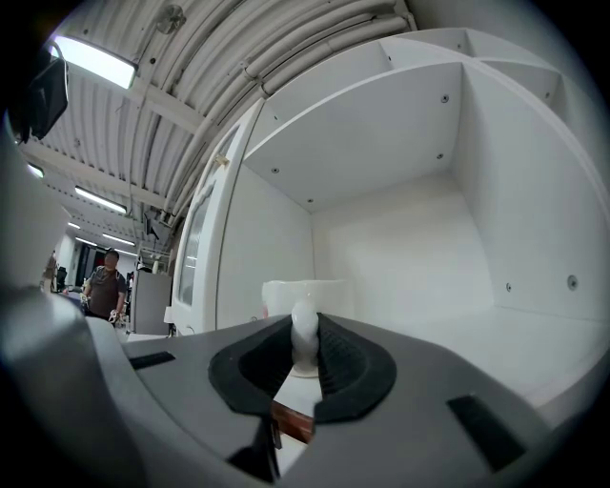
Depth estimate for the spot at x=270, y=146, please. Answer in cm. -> 21.6 cm
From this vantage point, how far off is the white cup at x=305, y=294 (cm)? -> 12.3 cm
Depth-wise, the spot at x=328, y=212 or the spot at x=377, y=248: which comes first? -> The spot at x=377, y=248
